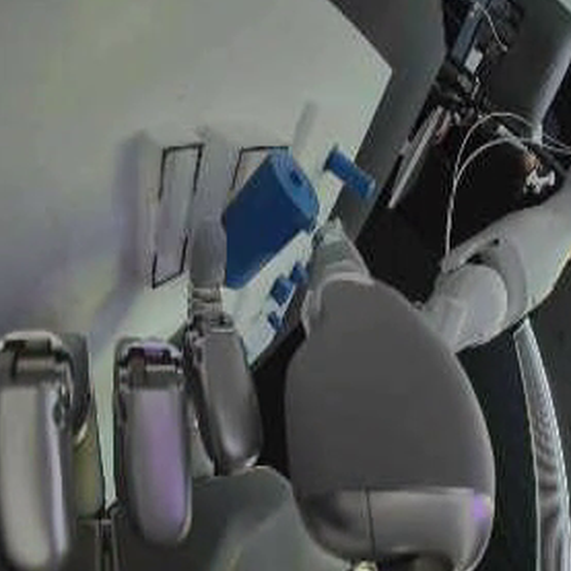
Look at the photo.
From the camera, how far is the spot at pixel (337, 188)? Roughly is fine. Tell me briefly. From where the picture was taken, the spot at pixel (337, 188) is about 0.31m away.
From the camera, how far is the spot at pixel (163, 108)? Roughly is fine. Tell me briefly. From where the picture was taken, the spot at pixel (163, 108) is about 0.09m away.
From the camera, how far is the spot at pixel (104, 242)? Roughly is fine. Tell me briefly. From where the picture was taken, the spot at pixel (104, 242) is about 0.09m away.
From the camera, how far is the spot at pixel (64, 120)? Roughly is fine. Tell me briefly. From where the picture was taken, the spot at pixel (64, 120) is about 0.06m away.
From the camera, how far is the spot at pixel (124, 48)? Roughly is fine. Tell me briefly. From where the picture was taken, the spot at pixel (124, 48) is about 0.06m away.
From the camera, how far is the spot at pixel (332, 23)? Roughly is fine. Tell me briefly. From where the picture was taken, the spot at pixel (332, 23) is about 0.13m away.
